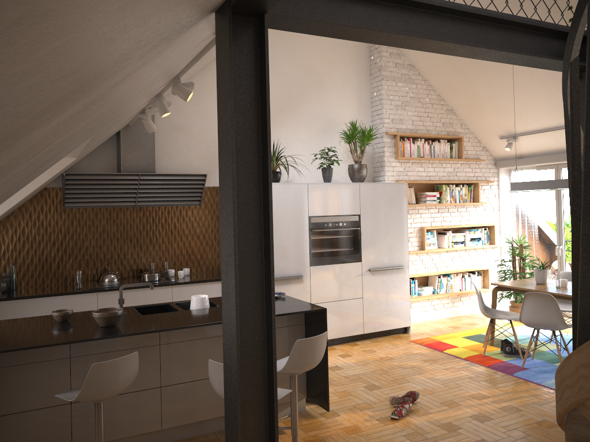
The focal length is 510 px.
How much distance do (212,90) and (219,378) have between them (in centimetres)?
434

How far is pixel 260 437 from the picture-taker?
1.69 meters

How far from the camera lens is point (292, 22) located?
1.77m

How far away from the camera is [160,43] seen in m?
1.48

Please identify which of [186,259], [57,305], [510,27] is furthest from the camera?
[186,259]

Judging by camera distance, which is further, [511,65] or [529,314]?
[511,65]

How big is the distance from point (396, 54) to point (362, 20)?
5761 mm

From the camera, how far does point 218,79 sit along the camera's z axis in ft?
5.61

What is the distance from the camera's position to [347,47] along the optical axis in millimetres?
7336

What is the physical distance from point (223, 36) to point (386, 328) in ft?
18.2

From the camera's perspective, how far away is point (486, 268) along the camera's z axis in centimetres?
797

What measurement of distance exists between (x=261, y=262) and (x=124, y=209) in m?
4.58

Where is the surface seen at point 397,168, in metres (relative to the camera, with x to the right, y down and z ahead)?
(1.47, -0.45, 7.33)

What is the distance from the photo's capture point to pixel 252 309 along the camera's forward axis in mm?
1688

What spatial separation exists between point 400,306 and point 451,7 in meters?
5.16

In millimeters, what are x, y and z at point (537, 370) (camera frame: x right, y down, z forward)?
(2424, 1709, 5095)

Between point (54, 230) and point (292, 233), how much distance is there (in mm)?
2622

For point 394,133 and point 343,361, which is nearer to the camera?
point 343,361

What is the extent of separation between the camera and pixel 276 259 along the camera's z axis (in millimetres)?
5882

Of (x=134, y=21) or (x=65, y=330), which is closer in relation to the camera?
(x=134, y=21)

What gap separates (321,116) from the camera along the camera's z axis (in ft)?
23.3

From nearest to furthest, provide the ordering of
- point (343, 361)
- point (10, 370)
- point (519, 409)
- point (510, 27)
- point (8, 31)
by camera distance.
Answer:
point (8, 31) < point (510, 27) < point (10, 370) < point (519, 409) < point (343, 361)

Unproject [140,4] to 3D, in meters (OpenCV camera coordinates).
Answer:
(-0.26, -0.33, 0.86)
